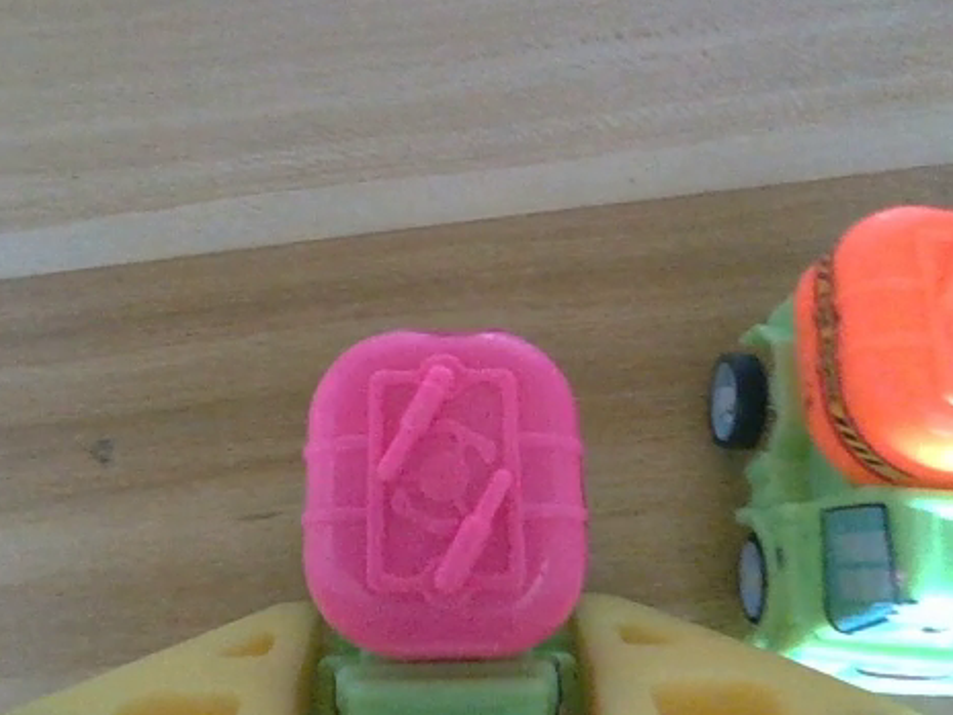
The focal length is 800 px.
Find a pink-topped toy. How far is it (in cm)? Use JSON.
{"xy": [443, 453], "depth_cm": 7.3}
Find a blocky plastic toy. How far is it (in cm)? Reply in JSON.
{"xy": [913, 388], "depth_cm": 7.6}
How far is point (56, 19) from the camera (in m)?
0.15
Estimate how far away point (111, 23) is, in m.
0.15
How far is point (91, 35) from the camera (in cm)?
14.8
